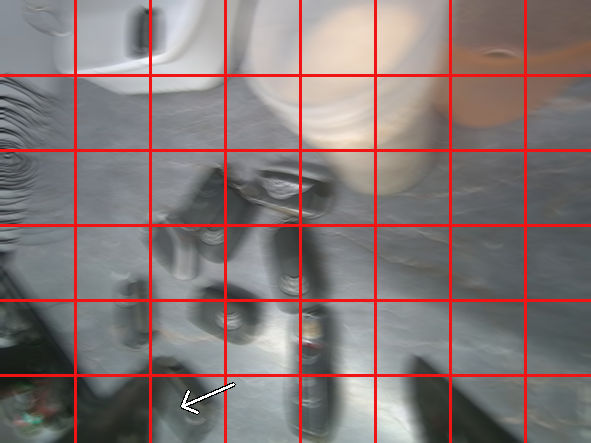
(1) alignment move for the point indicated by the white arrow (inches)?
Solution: left 3.8 inches, down 6.0 inches
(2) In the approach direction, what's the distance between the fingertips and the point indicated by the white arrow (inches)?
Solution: 2.7 inches
